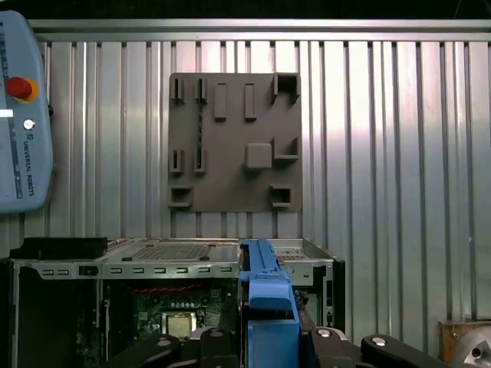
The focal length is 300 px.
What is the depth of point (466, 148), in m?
0.485
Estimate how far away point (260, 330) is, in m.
0.123
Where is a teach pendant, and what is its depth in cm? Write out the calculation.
Location: (23, 115)
Opposite edges: (26, 20), (26, 210)
Apparent size = 210 - 20 = 190 px
Actual size ≈ 28.1 cm
Depth = focal length * actual size / apparent size = 300 * 28.1 / 190 = 44.4 cm
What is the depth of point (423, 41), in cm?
49.1
